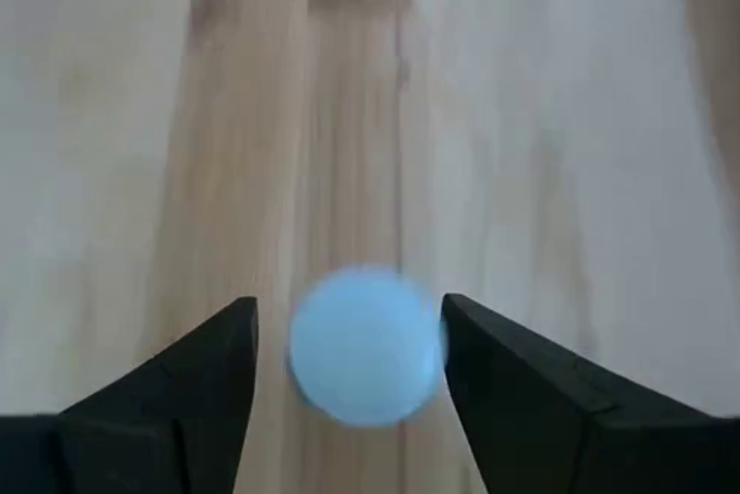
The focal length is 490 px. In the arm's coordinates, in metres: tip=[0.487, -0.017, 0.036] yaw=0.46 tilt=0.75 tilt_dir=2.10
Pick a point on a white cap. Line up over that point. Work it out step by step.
White cap: pixel (366, 348)
Going straight down, the gripper lands at: (352, 316)
Offset right in the image ≈ 0.001 m
Offset up in the image ≈ -0.011 m
Image right, in the arm's axes = (cos(yaw), sin(yaw)) = (cos(0.46), sin(0.46)) = (0.896, 0.444)
Image up, in the arm's axes = (-sin(yaw), cos(yaw)) = (-0.444, 0.896)
Move = offset right · image right + offset up · image up = 0.001 · (0.896, 0.444) + (-0.011) · (-0.444, 0.896) = (0.006, -0.009) m
New position = tip + move = (0.487, -0.017) + (0.006, -0.009) = (0.493, -0.026) m
Length of the move = √(0.006² + (-0.009)²) = 0.011 m
Lined up before moving (within 0.02 m)? 0.011 < 0.02, so yes
